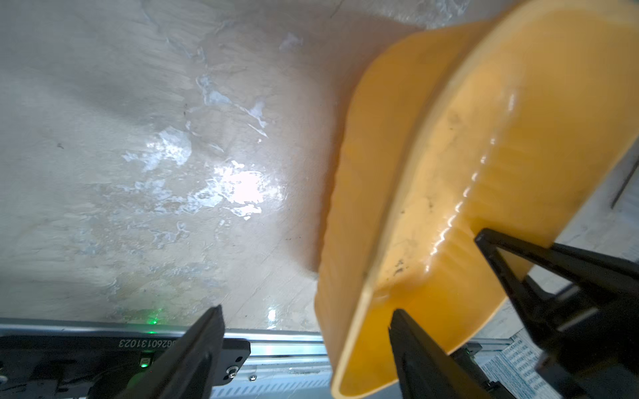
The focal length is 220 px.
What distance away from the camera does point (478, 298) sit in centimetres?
20.2

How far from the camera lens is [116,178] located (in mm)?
127

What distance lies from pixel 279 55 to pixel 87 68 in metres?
0.087

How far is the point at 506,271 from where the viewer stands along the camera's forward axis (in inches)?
7.08

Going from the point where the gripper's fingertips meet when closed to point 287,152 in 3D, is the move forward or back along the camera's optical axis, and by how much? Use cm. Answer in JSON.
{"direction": "forward", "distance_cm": 5.2}

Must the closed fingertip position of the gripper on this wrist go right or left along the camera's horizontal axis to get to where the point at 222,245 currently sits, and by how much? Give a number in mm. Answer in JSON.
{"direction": "left", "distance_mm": 68}

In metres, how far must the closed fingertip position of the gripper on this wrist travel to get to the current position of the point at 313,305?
0.160

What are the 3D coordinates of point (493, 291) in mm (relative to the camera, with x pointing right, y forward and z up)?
(156, 192, -78)

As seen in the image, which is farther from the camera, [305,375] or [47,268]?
[305,375]

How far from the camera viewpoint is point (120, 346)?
0.605 ft

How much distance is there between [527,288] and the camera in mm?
178

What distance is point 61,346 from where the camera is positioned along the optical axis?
168mm

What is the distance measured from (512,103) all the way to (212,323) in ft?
0.704

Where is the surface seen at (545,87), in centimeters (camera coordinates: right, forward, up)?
(14.0, 13.4, 6.0)

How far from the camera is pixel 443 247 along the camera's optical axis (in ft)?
0.738

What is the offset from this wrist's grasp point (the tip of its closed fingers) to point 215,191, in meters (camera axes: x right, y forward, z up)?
(-0.063, 0.052, 0.053)

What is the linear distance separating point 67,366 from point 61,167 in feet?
0.526

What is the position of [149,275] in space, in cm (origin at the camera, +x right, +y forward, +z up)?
(-12.0, 16.6, -5.6)

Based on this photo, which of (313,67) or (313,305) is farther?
(313,305)

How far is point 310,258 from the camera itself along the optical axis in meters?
0.202

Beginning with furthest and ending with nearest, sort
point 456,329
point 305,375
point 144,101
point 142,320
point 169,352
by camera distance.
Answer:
point 305,375 → point 456,329 → point 142,320 → point 144,101 → point 169,352

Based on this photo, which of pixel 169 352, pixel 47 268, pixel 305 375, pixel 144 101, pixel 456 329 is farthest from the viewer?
pixel 305 375

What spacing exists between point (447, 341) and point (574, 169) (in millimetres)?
167

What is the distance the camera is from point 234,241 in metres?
0.172

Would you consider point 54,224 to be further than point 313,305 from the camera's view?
No

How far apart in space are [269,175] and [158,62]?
7.9 centimetres

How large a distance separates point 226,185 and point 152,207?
4.6 centimetres
